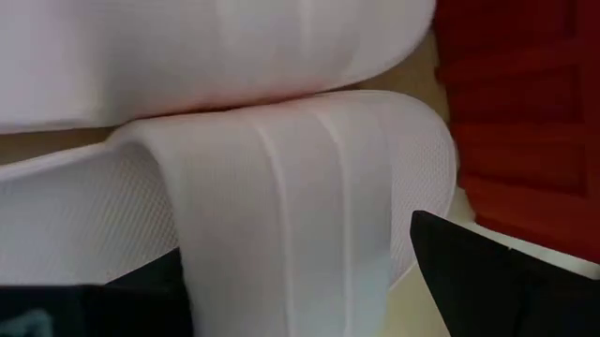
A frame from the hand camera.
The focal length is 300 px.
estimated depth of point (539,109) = 0.128 m
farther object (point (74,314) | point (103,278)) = point (103,278)
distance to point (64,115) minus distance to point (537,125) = -0.038 m
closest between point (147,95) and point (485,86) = point (147,95)
